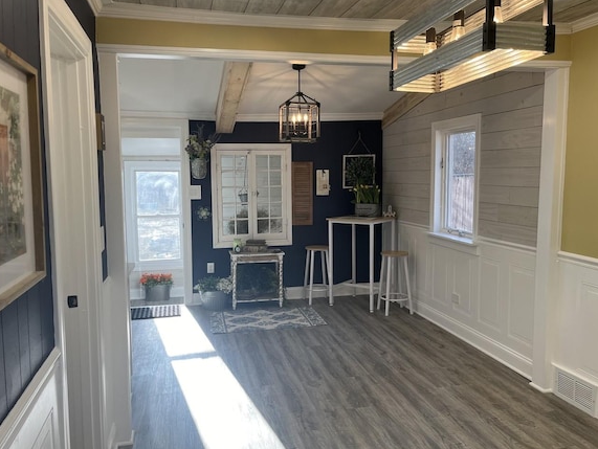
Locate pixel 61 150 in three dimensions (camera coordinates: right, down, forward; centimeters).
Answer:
(-106, -33, 208)

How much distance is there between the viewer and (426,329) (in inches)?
182

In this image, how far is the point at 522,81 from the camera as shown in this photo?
3482mm

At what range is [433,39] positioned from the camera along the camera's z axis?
1.89m

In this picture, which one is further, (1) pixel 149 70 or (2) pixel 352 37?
(1) pixel 149 70

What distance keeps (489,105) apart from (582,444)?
249 centimetres

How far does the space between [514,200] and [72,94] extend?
3.09 m

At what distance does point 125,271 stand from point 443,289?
3124 mm

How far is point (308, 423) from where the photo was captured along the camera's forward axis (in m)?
2.94

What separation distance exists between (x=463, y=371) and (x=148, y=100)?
13.0 feet

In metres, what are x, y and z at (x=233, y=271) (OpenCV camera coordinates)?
(-0.74, 0.53, 5.26)

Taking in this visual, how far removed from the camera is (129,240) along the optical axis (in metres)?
6.27

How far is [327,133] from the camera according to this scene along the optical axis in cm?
572

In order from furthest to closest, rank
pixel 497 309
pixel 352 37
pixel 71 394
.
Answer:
pixel 497 309 → pixel 352 37 → pixel 71 394

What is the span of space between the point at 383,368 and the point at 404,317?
134 centimetres

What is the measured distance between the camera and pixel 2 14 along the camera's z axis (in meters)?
1.13

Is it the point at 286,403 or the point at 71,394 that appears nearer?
the point at 71,394

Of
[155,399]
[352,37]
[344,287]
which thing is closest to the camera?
[352,37]

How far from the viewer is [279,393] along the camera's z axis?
333cm

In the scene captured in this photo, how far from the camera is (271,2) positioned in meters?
2.41

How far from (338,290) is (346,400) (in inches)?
106

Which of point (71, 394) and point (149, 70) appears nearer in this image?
point (71, 394)

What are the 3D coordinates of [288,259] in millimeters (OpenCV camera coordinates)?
(-129, 422, 5768)
